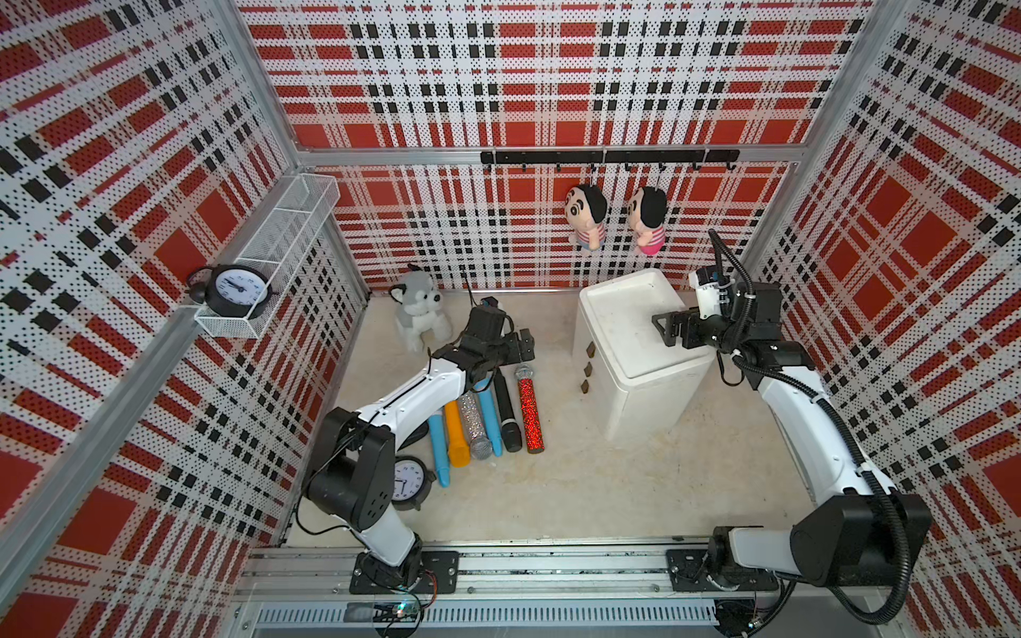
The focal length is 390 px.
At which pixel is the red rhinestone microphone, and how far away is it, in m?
(531, 421), 0.925 m
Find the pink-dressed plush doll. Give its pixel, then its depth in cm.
(647, 206), 95.5 cm
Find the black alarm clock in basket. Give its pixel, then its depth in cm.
(243, 292), 65.3 cm
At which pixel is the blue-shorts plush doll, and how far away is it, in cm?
(586, 207), 92.8 cm
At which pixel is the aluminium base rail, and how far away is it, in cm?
(648, 585), 74.1 cm
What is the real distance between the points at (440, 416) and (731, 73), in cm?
98.2
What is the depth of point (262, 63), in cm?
78.0
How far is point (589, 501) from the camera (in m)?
0.84
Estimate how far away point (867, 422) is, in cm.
78.4
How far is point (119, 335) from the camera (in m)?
0.54
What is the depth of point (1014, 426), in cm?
54.5
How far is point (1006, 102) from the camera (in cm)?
55.0
